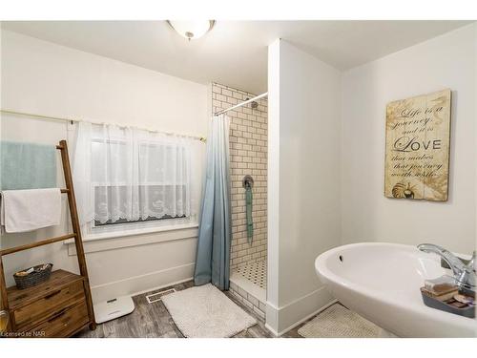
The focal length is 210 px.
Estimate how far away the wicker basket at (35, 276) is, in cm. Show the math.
Edge pixels: (14, 280), (53, 267)
Real size ≈ 28.3 cm
Size in pixels = √((53 - 14)² + (280 - 267)²) = 41 px
Distance = focal length · real size / size in pixels = 210 · 28.3 / 41 = 145.0 cm
